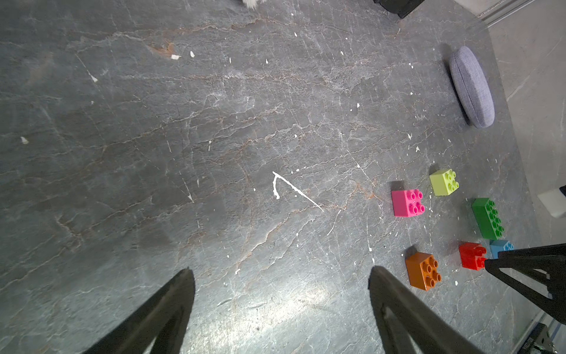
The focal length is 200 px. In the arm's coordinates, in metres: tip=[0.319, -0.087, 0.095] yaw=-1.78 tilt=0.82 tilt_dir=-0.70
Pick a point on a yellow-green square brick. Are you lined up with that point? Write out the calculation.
Yellow-green square brick: pixel (443, 178)
Spot straight below the gripper: (239, 255)
Offset right in the picture ≈ 0.307 m
Offset up in the picture ≈ 0.081 m
Picture right, in the arm's axes = (cos(yaw), sin(yaw)) = (cos(-1.78), sin(-1.78)) = (-0.208, -0.978)
Picture up, in the arm's axes = (-sin(yaw), cos(yaw)) = (0.978, -0.208)
Move = offset right · picture right + offset up · picture up = 0.307 · (-0.208, -0.978) + 0.081 · (0.978, -0.208) = (0.015, -0.317) m
Goal = tip + move = (0.319, -0.087) + (0.015, -0.317) = (0.334, -0.404) m
Length of the move = √(0.015² + (-0.317)²) = 0.317 m
Lined up (within 0.02 m)? 0.317 ≥ 0.02, so no
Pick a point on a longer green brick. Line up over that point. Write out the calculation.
Longer green brick: pixel (484, 209)
Spot straight below the gripper: (239, 255)
Offset right in the picture ≈ 0.440 m
Offset up in the picture ≈ 0.039 m
Picture right, in the arm's axes = (cos(yaw), sin(yaw)) = (cos(-1.78), sin(-1.78)) = (-0.208, -0.978)
Picture up, in the arm's axes = (-sin(yaw), cos(yaw)) = (0.978, -0.208)
Move = offset right · picture right + offset up · picture up = 0.440 · (-0.208, -0.978) + 0.039 · (0.978, -0.208) = (-0.053, -0.438) m
Goal = tip + move = (0.319, -0.087) + (-0.053, -0.438) = (0.266, -0.525) m
Length of the move = √((-0.053)² + (-0.438)²) = 0.441 m
Lined up to begin with (within 0.02 m)? 0.441 ≥ 0.02, so no
